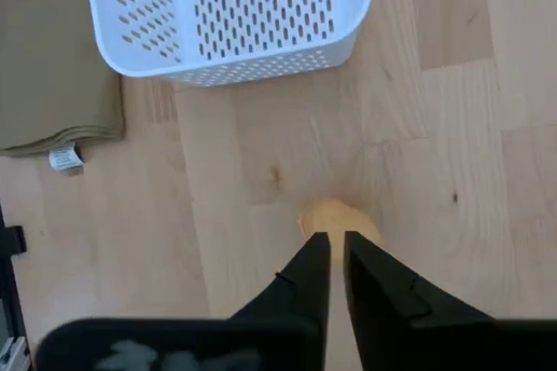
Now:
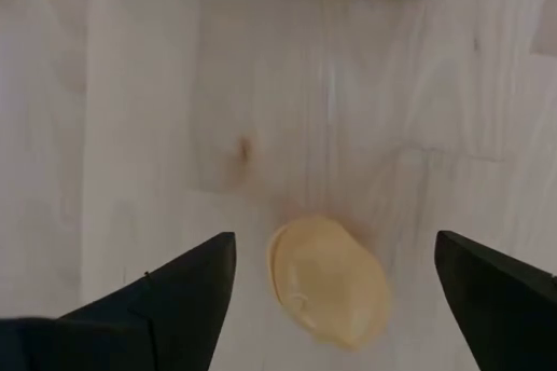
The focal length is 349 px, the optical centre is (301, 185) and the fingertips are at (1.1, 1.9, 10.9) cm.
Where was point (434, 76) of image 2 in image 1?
[370, 101]
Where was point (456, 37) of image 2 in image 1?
[375, 77]
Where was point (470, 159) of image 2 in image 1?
[408, 140]
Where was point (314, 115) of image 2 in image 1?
[309, 144]
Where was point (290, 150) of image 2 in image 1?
[301, 167]
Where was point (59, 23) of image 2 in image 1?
[167, 137]
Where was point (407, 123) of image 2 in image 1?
[363, 132]
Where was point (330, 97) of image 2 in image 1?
[315, 132]
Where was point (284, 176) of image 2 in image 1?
[302, 182]
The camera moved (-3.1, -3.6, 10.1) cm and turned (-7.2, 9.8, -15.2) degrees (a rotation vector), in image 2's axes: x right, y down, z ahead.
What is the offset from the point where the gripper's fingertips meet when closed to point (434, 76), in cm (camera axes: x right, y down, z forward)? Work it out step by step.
Same point in image 1: (370, 101)
Lens distortion: small
With the camera's turn undone = (370, 101) rotated by (7.2, -9.8, 15.2) degrees = (337, 70)
Shift in x = 337 - 434 = -97 px
Pixels from centre = 337 - 301 = 36 px
Depth = (focal length * move right - pixels from centre * move ahead) / shift = (349 * (-3.1) - 36 * 10.1) / (-97) = (-1081.9 - 363.6) / (-97) = -1445.5 / (-97) = 14.9 cm
Right of the camera = (x - centre x) * depth / focal length = (434 - 301) * 14.9 / 349 = 5.7 cm
Down from the camera = (y - centre y) * depth / focal length = (76 - 185) * 14.9 / 349 = -4.7 cm
From the fingertips = (right, down, depth) - fingertips = (5.7, -4.7, 14.9) - (1.1, 1.9, 10.9) = (4.6, -6.6, 4.0) cm
Between the fingers? no
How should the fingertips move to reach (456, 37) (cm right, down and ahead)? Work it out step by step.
Same point in image 1: (375, 77)
Lens distortion: small
With the camera's turn undone = (375, 77) rotated by (7.2, -9.8, 15.2) degrees = (348, 47)
Shift in x = 348 - 456 = -108 px
Pixels from centre = 348 - 301 = 47 px
Depth = (focal length * move right - pixels from centre * move ahead) / shift = (349 * (-3.1) - 47 * 10.1) / (-108) = (-1081.9 - 474.7) / (-108) = -1556.6 / (-108) = 14.4 cm
Right of the camera = (x - centre x) * depth / focal length = (456 - 301) * 14.4 / 349 = 6.4 cm
Down from the camera = (y - centre y) * depth / focal length = (37 - 185) * 14.4 / 349 = -6.1 cm
From the fingertips = (right, down, depth) - fingertips = (6.4, -6.1, 14.4) - (1.1, 1.9, 10.9) = (5.3, -8.0, 3.5) cm
Between the fingers? no
